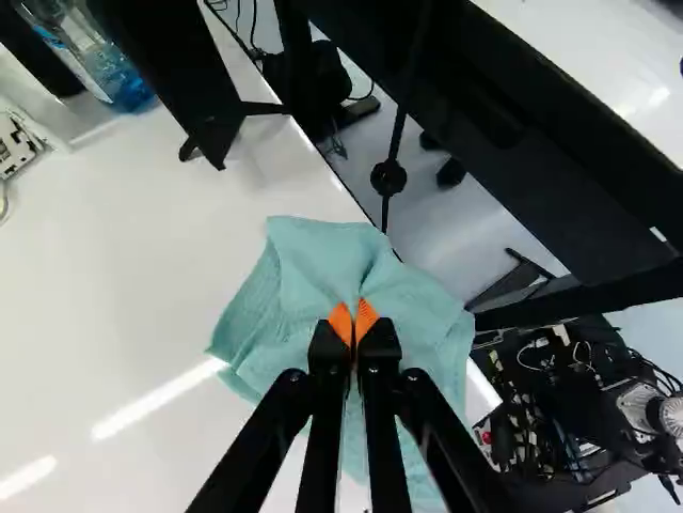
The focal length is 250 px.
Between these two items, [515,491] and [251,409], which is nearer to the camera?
[251,409]

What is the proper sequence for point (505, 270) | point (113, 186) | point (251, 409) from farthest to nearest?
point (505, 270) → point (113, 186) → point (251, 409)

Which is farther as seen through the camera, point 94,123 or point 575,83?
point 94,123

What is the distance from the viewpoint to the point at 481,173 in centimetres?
29.9

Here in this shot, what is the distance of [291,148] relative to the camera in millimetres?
329

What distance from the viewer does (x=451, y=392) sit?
0.21 m

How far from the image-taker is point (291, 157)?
324 millimetres

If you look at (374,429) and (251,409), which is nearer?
(374,429)

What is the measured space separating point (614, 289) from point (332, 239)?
418 mm

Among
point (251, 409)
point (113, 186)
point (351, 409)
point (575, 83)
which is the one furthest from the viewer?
point (113, 186)

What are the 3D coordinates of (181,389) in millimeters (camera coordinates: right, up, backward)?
(-164, -119, -244)

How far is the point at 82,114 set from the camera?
35.0 cm

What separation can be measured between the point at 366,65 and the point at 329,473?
1.478 ft

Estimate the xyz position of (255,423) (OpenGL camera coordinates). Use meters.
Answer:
(-0.038, -0.063, -0.101)

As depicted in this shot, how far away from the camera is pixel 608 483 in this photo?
72.5 cm

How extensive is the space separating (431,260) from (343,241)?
3.080 feet

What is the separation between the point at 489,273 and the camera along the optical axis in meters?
1.09

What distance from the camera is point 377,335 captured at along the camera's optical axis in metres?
0.15

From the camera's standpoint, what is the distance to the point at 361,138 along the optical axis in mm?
1303

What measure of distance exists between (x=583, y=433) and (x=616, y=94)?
93.7 cm

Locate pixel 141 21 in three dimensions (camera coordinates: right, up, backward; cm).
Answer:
(-13.5, 15.7, -15.6)

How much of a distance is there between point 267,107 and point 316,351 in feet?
1.06

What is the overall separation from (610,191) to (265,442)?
0.780ft
